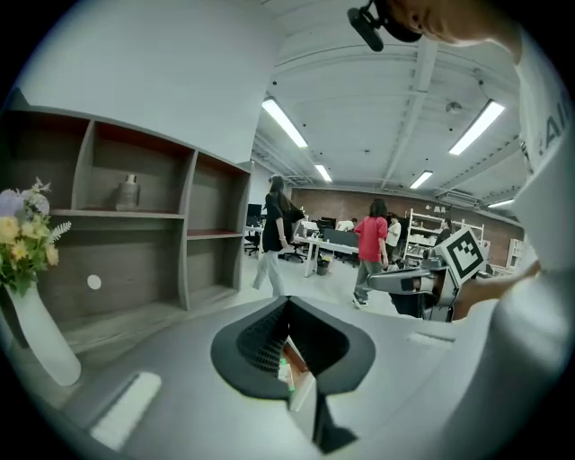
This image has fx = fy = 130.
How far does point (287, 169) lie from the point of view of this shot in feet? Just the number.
14.6
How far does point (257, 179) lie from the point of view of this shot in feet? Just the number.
13.7
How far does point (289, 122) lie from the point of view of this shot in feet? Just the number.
5.2
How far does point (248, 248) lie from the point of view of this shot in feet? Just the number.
12.5
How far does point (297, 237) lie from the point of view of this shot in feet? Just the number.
8.5
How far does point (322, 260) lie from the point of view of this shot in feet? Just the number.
9.3
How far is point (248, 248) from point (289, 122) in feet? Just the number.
10.5
